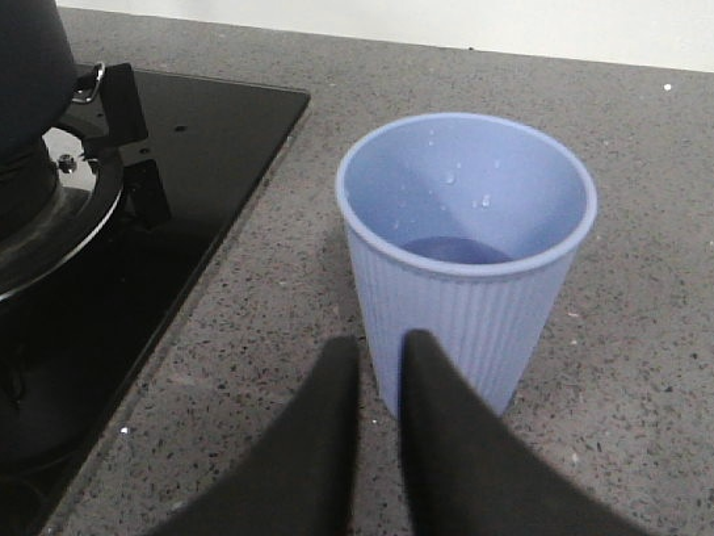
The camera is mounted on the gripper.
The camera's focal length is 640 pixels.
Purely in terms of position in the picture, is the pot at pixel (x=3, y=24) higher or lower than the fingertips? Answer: higher
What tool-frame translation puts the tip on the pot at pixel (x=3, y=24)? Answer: 15.4 cm to the left, 4.8 cm up and 18.0 cm forward
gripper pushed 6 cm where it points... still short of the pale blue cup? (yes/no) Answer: yes
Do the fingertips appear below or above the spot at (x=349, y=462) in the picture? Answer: above
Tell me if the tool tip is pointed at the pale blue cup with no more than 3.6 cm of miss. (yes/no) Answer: no
